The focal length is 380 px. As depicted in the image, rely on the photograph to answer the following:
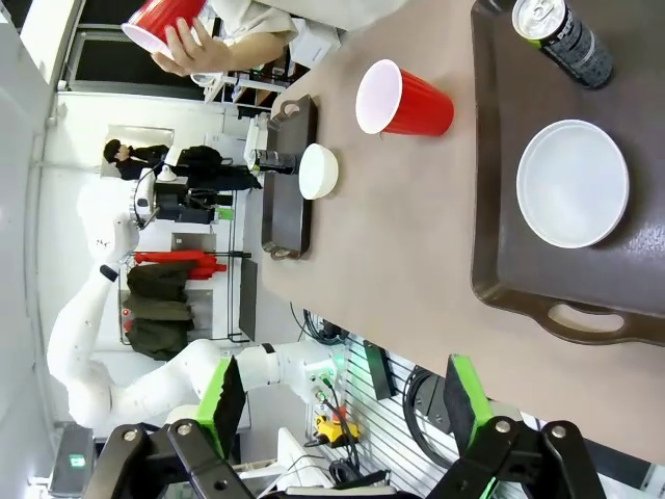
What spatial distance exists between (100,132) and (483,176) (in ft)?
14.098

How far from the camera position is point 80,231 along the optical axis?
347.8cm

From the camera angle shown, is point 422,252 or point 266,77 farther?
point 266,77

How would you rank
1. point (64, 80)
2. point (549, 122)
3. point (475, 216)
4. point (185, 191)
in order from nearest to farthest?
1. point (549, 122)
2. point (475, 216)
3. point (185, 191)
4. point (64, 80)

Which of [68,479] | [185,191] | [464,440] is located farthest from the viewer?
[68,479]

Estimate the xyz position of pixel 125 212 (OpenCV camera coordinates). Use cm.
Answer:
(-41.6, -8.9, 67.3)

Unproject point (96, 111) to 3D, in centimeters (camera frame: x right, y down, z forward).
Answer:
(-264.1, -162.0, 340.5)

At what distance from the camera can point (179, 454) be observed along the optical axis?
0.256 ft

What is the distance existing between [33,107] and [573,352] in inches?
175.18

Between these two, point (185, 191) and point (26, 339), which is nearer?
point (185, 191)

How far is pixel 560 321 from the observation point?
0.325 m

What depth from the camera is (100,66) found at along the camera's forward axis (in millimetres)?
3449

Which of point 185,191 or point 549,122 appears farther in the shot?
point 185,191

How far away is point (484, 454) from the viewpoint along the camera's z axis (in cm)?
8.2

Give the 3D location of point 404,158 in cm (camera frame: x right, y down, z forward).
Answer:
(11.1, -15.3, 56.7)

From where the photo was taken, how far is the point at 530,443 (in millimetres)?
88

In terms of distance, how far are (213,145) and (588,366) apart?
4.231 metres

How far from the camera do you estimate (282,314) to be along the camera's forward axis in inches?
131.02

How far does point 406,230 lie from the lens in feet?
1.845

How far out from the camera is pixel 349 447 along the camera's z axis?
916 millimetres

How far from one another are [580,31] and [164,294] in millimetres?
4204

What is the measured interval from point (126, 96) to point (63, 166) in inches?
41.43

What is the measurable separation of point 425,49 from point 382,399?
2.402 feet
